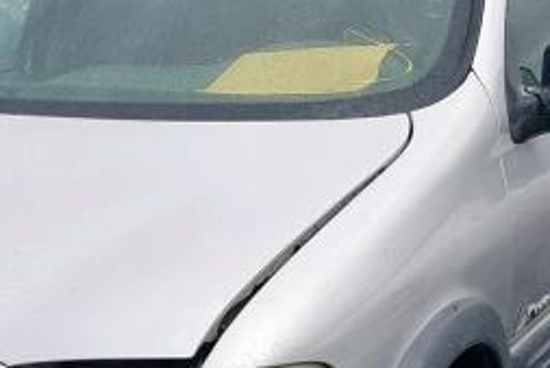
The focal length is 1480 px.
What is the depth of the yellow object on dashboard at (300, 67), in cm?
303.5
